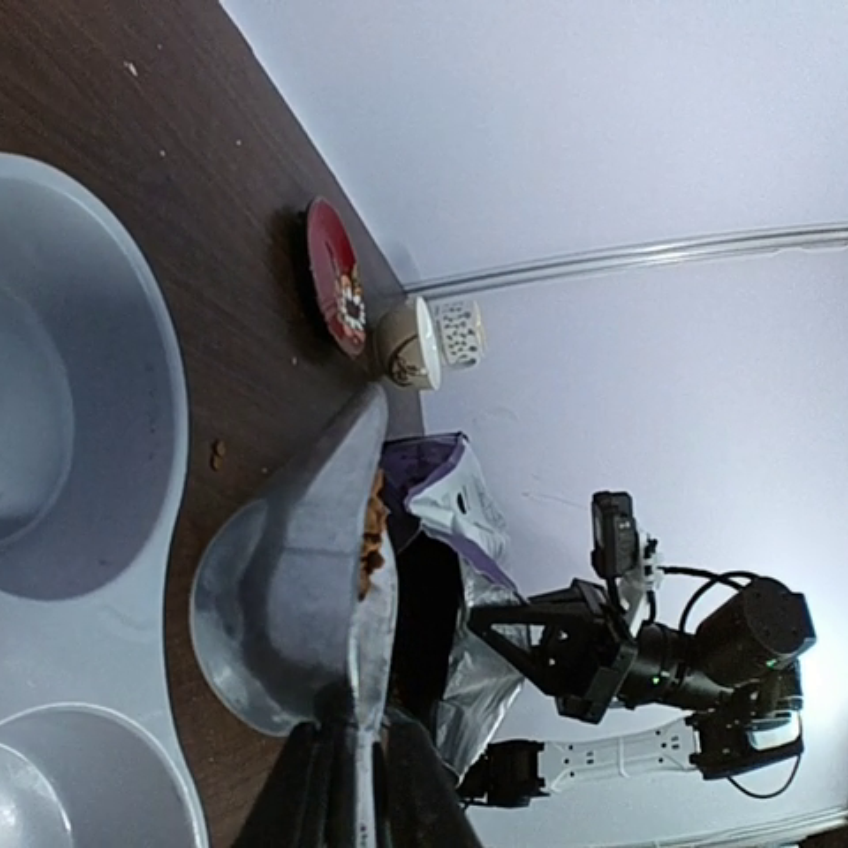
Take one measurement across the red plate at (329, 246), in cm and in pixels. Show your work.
Actual span ≈ 15.7 cm
Opposite edges: (320, 198), (350, 356)
Apparent span = √((350 - 320)² + (356 - 198)²) = 161 px
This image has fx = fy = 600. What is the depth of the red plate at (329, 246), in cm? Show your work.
Distance from the camera = focal length × actual span / apparent span = 600 × 15.7 / 161 = 58.5 cm
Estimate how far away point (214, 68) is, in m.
0.386
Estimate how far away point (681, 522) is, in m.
0.855
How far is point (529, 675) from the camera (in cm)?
37.2
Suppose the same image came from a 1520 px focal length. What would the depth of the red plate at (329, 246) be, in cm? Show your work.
Distance from the camera = focal length × actual span / apparent span = 1520 × 15.7 / 161 = 148.2 cm
